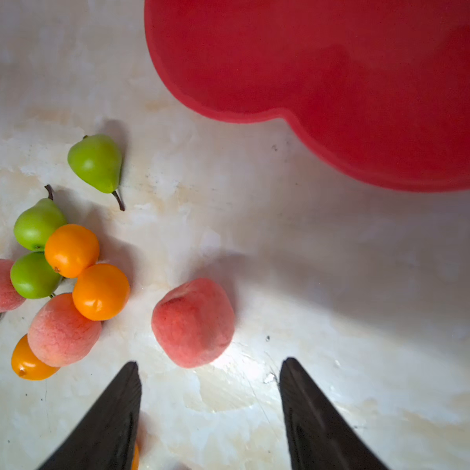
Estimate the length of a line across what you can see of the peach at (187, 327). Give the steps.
Physical span ~ 4.0 cm
Endpoints: (159, 344), (230, 303)
Span in the image = sqrt((230 - 159)**2 + (344 - 303)**2) = 82 px
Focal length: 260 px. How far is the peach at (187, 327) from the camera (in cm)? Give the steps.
Distance from the camera = focal length * physical span / span in the image = 260 * 4.0 / 82 = 12.7 cm
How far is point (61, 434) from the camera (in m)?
0.20
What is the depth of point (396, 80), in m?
0.12
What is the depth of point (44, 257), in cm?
18.4
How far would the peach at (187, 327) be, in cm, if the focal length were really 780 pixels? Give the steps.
Distance from the camera = focal length * physical span / span in the image = 780 * 4.0 / 82 = 38.0 cm
